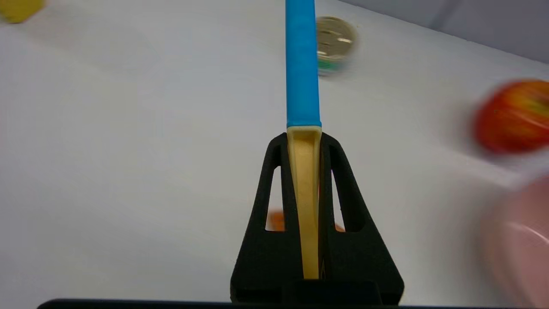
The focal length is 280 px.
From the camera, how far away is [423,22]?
452mm

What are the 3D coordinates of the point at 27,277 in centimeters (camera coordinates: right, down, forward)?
(-28.8, 14.3, 32.1)

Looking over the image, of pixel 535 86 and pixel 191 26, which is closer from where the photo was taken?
pixel 535 86

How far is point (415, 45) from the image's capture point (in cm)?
44.5

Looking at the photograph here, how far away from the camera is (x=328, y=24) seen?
0.42 meters

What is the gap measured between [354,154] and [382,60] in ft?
0.56

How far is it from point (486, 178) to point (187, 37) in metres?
0.49

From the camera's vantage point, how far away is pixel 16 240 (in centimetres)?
33.7

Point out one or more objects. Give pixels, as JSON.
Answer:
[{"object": "spoon", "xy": [303, 107]}]

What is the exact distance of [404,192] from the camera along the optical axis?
358mm

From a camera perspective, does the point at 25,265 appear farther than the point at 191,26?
No

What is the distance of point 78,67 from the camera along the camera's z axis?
17.21 inches

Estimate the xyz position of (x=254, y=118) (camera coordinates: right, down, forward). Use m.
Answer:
(-0.030, -0.053, 0.400)

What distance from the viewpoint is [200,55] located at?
44.5cm

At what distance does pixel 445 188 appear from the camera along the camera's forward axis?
358 mm

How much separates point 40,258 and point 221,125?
0.27m

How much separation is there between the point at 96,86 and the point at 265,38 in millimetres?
275
